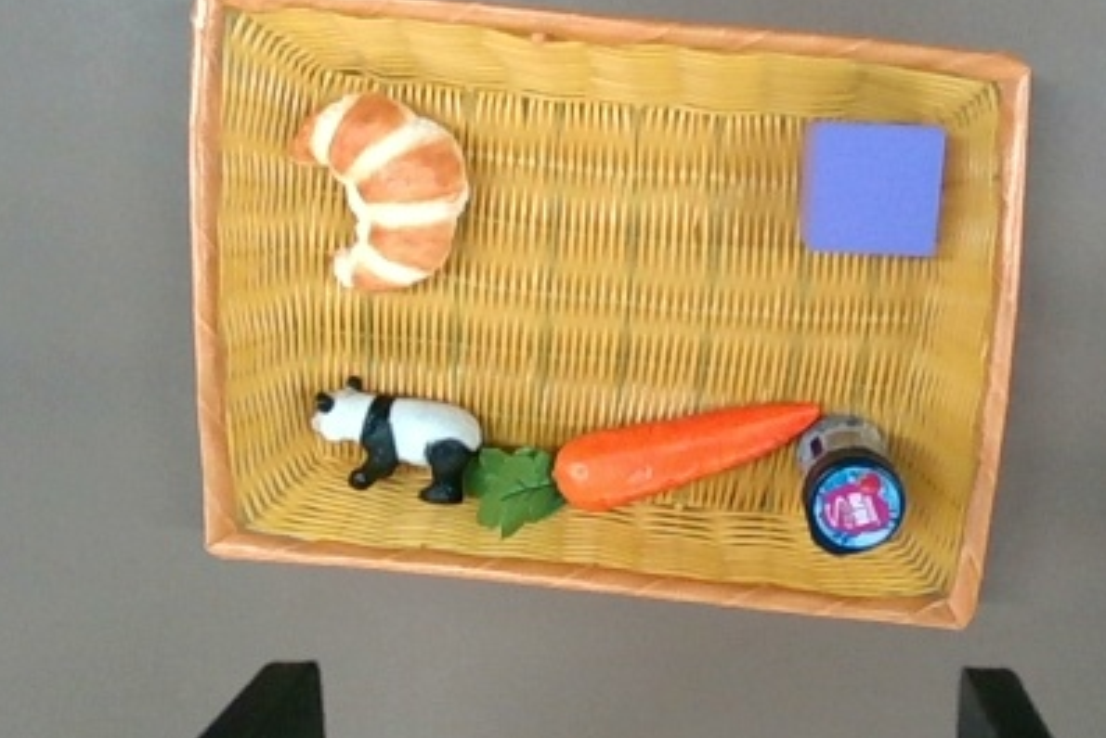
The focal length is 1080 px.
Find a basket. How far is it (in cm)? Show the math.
Pixel: (628, 282)
Opposite edges: (197, 267), (1009, 343)
Size in pixels = sqrt((1009 - 197)^2 + (343 - 267)^2) = 816 px
Real size ≈ 39.9 cm
Distance from the camera = focal length * real size / size in pixels = 1080 * 39.9 / 816 = 52.8 cm
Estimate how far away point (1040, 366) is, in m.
0.59
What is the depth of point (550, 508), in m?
0.58
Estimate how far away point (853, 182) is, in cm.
51.0
